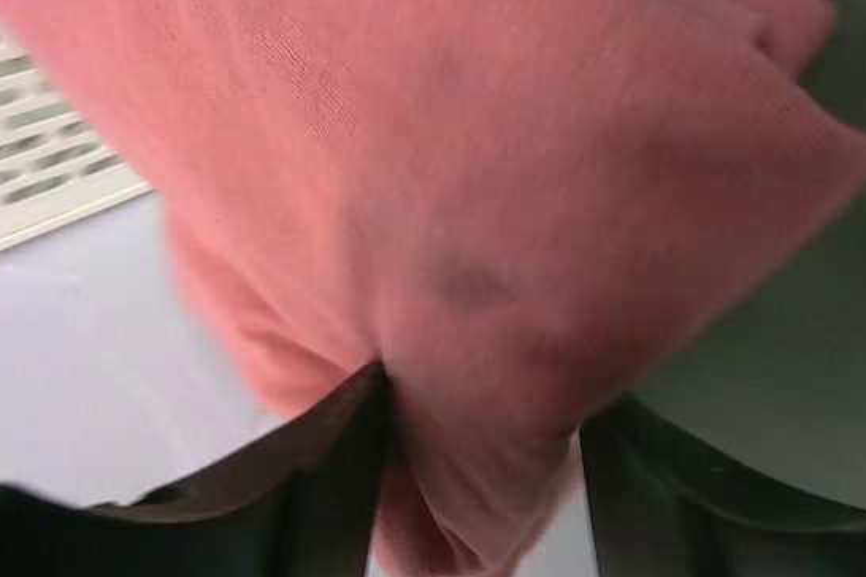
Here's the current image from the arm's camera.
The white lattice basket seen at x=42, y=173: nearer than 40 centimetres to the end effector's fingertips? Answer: yes
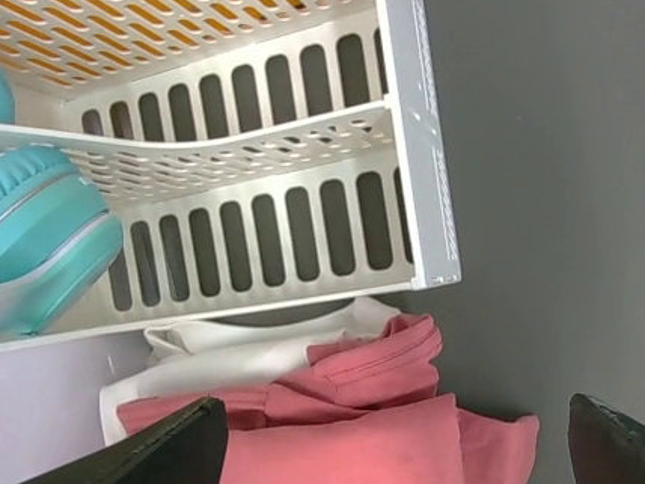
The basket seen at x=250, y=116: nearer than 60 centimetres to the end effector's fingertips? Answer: yes
